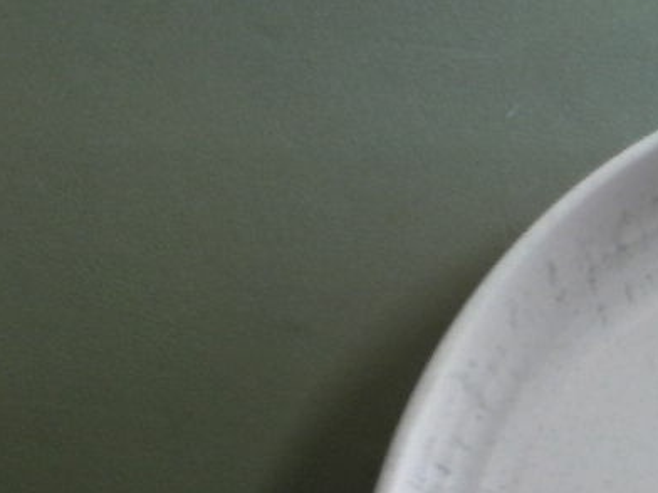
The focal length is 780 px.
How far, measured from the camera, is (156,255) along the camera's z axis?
0.536 ft

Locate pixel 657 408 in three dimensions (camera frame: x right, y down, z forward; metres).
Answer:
(0.073, 0.036, 0.173)

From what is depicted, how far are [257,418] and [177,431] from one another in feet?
0.056

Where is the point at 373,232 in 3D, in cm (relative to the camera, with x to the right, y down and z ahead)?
(1.0, -0.3, 17.2)

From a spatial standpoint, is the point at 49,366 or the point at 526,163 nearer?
the point at 49,366

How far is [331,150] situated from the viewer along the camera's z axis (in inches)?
6.73

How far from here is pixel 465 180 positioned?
17.7cm

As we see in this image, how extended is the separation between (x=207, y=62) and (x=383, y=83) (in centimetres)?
3.9

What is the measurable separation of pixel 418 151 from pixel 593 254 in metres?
0.044

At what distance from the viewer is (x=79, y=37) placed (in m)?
0.162

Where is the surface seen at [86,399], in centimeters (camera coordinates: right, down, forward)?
(-5.0, 3.2, 16.0)

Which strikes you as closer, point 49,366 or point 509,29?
point 49,366

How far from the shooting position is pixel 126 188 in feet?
0.533

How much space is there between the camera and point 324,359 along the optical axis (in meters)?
0.169

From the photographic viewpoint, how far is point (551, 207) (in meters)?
0.179

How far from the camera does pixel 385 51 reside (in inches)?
6.85

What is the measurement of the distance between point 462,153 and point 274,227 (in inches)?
1.80

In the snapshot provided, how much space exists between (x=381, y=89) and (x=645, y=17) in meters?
0.067

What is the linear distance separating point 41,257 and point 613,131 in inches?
5.15

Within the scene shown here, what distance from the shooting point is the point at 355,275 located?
171 millimetres
